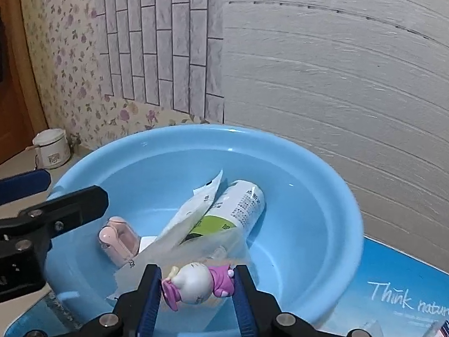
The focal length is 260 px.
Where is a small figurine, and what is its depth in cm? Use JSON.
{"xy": [191, 284], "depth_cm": 10.8}
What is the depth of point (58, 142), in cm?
143.3
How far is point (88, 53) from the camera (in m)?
1.011
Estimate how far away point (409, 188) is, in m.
0.519
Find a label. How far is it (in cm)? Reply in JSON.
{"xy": [239, 207], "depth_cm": 24.5}
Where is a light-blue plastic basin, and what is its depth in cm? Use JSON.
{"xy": [306, 243], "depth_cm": 21.5}
